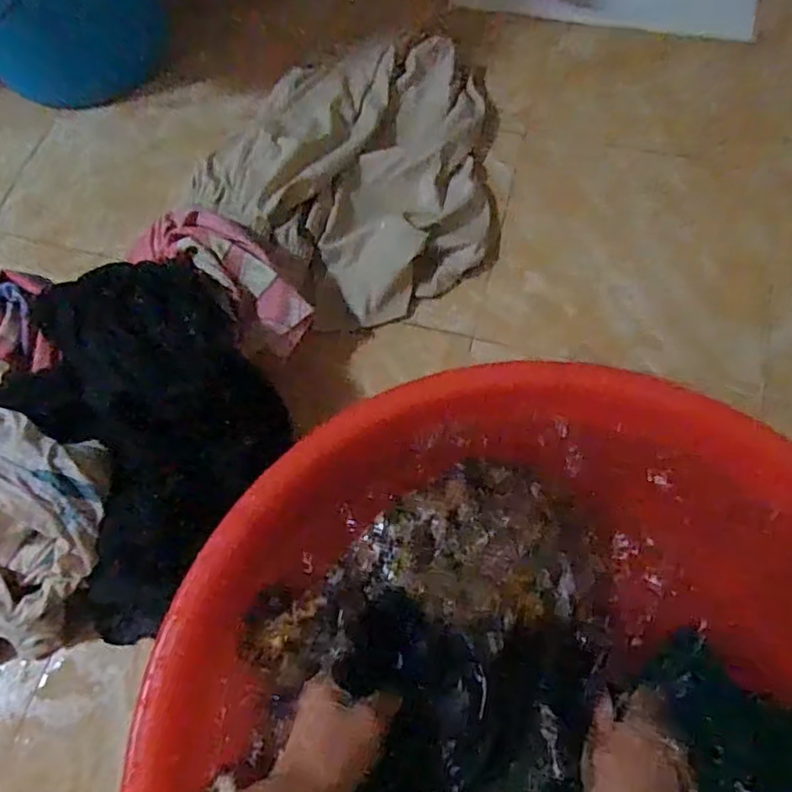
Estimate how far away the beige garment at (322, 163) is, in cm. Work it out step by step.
Edges: (473, 74), (284, 273)
True span ≈ 32.3 cm
Span in the image = √((473 − 284)² + (273 − 74)²) = 274 px
Focal length ≈ 660 px
Depth = focal length × true span ÷ span in the image = 660 × 32.3 ÷ 274 = 77.8 cm
